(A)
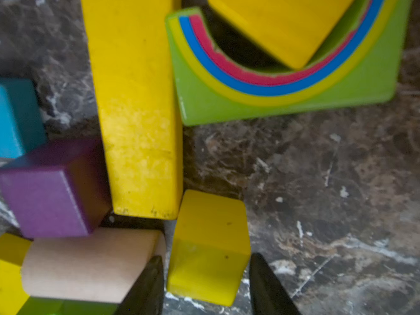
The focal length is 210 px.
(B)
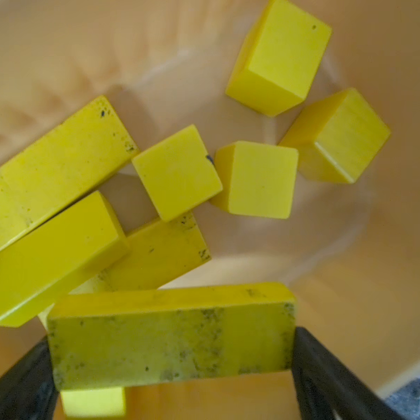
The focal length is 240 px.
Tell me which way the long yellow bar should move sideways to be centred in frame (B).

Right.

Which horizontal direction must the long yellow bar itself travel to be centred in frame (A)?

Right.

